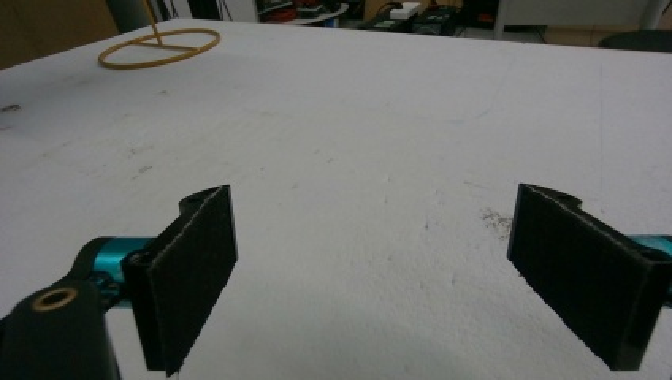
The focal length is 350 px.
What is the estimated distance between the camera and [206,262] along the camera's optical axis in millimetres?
82

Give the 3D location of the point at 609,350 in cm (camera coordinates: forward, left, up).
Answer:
(6.9, -5.5, -3.2)

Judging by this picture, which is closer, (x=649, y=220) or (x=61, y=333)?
(x=61, y=333)

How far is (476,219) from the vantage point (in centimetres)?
17.2

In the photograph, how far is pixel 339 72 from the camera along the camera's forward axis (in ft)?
1.130

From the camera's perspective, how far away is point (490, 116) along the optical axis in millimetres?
249

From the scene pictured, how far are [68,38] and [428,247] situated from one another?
6.527 feet

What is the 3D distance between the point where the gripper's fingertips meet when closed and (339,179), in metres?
0.095

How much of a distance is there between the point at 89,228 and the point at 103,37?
1.926 meters

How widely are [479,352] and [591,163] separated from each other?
14.3 centimetres

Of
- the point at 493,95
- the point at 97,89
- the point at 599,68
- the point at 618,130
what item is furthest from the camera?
the point at 97,89

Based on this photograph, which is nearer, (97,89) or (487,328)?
(487,328)

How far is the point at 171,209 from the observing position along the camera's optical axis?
0.197 meters

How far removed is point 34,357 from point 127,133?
0.275 m

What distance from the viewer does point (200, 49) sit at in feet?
1.449

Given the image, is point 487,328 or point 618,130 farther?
point 618,130

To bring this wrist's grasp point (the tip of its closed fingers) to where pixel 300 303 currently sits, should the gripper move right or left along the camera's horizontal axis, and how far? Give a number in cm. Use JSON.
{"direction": "left", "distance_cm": 2.4}

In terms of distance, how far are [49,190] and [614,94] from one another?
0.407 meters

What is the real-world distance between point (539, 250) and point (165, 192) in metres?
0.200

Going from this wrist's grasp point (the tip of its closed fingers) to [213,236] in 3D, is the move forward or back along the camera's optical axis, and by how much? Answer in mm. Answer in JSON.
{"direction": "back", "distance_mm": 26}

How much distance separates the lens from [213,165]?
9.05 inches

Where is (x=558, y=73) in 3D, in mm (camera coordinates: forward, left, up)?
(297, -194, 101)

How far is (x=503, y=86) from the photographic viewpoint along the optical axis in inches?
11.35

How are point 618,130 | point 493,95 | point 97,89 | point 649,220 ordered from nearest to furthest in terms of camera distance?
point 649,220, point 618,130, point 493,95, point 97,89

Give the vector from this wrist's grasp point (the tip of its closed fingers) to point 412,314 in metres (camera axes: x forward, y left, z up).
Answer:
(0.023, -0.021, -0.043)

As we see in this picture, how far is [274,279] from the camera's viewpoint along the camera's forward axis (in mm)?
154

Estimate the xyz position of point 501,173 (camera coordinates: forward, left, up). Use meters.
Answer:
(0.198, -0.096, 0.009)
